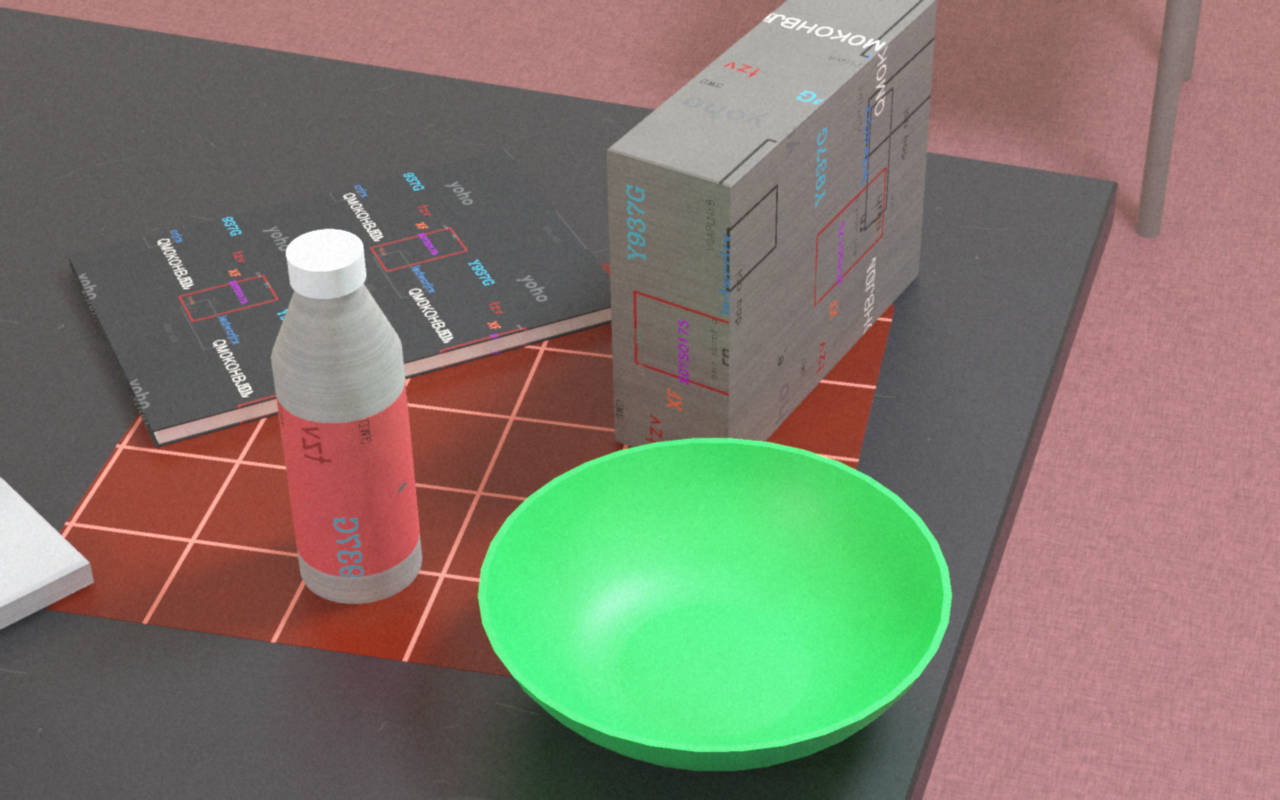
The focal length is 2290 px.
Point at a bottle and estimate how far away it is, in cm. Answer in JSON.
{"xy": [345, 427], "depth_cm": 91.9}
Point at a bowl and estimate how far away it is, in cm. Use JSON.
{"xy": [714, 601], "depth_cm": 96.6}
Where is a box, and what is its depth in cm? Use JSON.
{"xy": [767, 218], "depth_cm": 98.5}
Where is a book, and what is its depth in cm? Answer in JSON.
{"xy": [427, 268], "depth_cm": 116.3}
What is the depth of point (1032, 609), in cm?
212.7
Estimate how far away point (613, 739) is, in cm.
84.2
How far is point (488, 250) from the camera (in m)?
1.176
